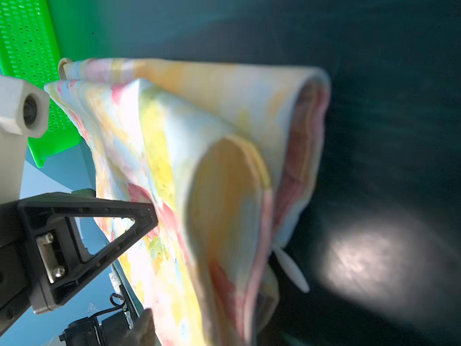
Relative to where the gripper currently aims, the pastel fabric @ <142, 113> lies 1.8 cm to the left and 7.4 cm up.
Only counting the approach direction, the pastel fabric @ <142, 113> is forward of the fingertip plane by 2.1 cm.
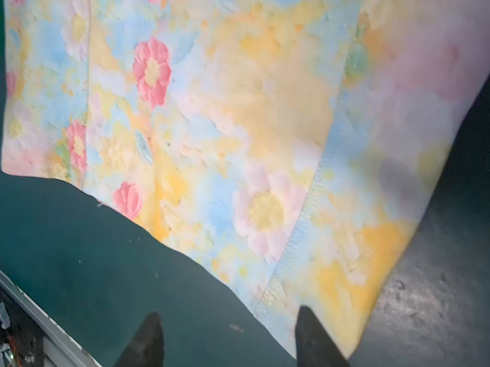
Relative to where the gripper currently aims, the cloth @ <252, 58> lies 1.9 cm to the right and 5.8 cm up.
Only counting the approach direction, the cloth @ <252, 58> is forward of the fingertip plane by 10.9 cm.
